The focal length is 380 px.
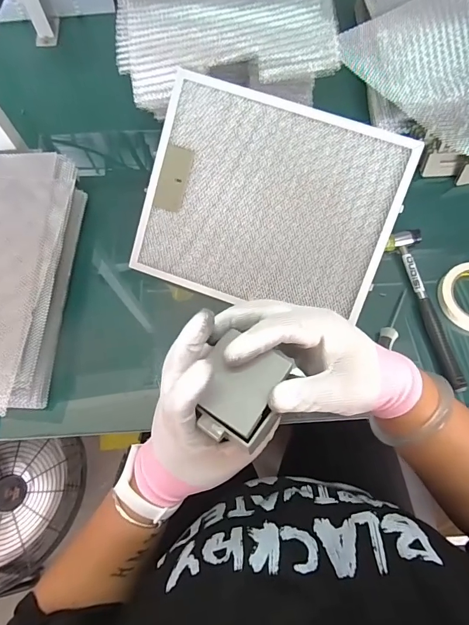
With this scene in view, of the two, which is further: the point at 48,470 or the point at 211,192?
the point at 48,470

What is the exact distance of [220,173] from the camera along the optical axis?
52.6cm

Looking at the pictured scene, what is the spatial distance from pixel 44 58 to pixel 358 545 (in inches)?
38.12

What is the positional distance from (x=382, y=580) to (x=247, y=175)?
46.4 cm

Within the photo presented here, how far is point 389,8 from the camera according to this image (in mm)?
644

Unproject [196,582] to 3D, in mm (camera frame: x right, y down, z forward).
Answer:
(-25, 182, 255)

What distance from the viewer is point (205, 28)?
51.5 centimetres

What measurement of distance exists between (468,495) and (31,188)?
2.089 ft

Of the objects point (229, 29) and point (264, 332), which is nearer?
point (264, 332)

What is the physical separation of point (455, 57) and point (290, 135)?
0.338m

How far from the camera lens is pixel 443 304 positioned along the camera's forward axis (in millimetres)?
538

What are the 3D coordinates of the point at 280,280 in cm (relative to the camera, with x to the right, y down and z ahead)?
(6.5, -4.6, 53.8)

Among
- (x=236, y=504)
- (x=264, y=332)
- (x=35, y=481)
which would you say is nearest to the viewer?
(x=264, y=332)

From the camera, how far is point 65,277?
0.546m

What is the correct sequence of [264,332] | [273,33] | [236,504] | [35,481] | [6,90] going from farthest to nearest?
[35,481]
[6,90]
[273,33]
[236,504]
[264,332]

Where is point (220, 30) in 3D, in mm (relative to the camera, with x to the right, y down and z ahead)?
(-19, -381, 511)

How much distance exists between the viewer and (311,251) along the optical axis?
0.526 meters

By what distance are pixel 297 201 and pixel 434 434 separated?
0.335m

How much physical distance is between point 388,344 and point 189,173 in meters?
0.363

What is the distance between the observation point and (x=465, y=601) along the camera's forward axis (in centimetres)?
22.5

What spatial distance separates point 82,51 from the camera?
0.795 metres

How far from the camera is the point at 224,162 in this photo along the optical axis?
52.2 centimetres

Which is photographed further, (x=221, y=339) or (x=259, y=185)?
(x=259, y=185)
